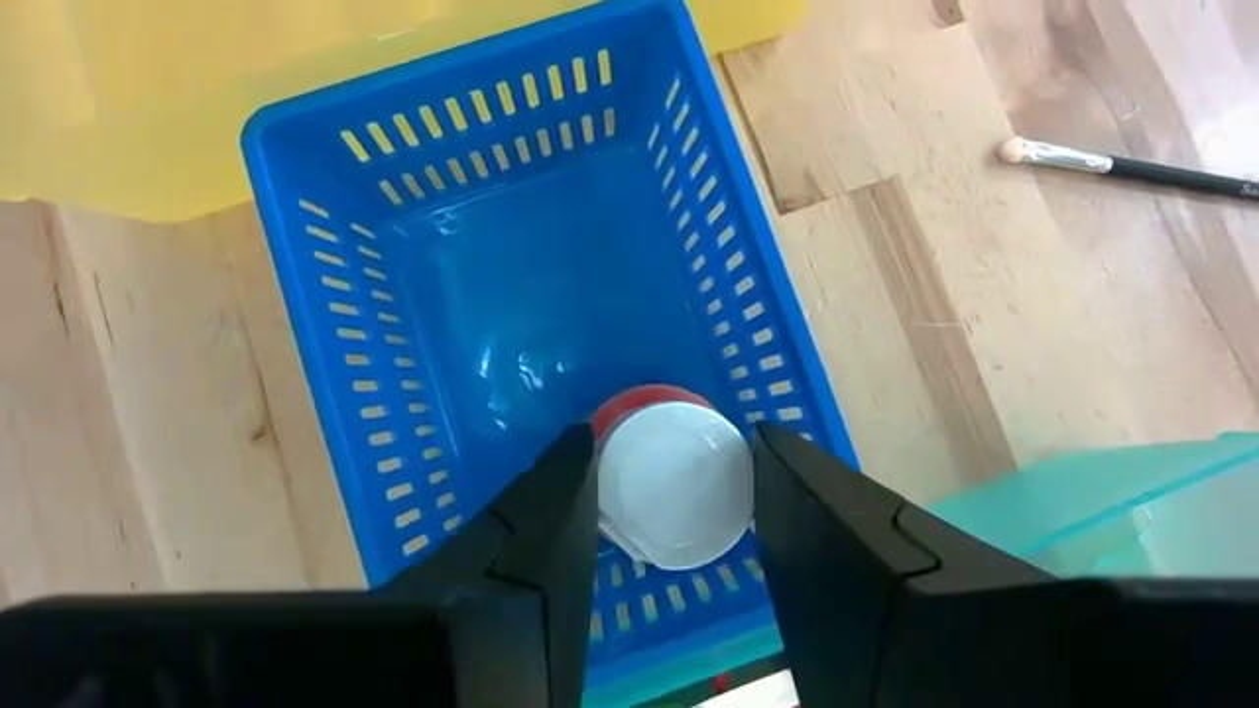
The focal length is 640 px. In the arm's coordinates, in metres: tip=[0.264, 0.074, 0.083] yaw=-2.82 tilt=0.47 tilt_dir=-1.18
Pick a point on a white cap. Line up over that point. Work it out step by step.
White cap: pixel (675, 459)
Going straight down, the gripper lands at: (688, 457)
Error right in the image ≈ -0.002 m
Error up in the image ≈ 0.001 m
Image right, in the arm's axes = (cos(yaw), sin(yaw)) = (cos(-2.82), sin(-2.82)) = (-0.949, -0.316)
Image up, in the arm's axes = (-sin(yaw), cos(yaw)) = (0.316, -0.949)
Move = error right × image right + error up × image up = -0.002 × (-0.949, -0.316) + 0.001 × (0.316, -0.949) = (0.002, 0.000) m
Goal = tip + move = (0.264, 0.074) + (0.002, 0.000) = (0.266, 0.074) m
Length of the move = √(0.002² + 0.000²) = 0.002 m
Lined up to begin with (within 0.02 m)? 0.002 < 0.02, so yes
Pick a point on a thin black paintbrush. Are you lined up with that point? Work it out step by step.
Thin black paintbrush: pixel (1019, 150)
Going straight down, the gripper lands at: (688, 457)
Error right in the image ≈ 0.120 m
Error up in the image ≈ 0.097 m
Image right, in the arm's axes = (cos(yaw), sin(yaw)) = (cos(-2.82), sin(-2.82)) = (-0.949, -0.316)
Image up, in the arm's axes = (-sin(yaw), cos(yaw)) = (0.316, -0.949)
Move = error right × image right + error up × image up = 0.120 × (-0.949, -0.316) + 0.097 × (0.316, -0.949) = (-0.083, -0.130) m
Goal = tip + move = (0.264, 0.074) + (-0.083, -0.130) = (0.181, -0.056) m
Length of the move = √((-0.083)² + (-0.130)²) = 0.154 m
Lined up (within 0.02 m)? 0.154 ≥ 0.02, so no
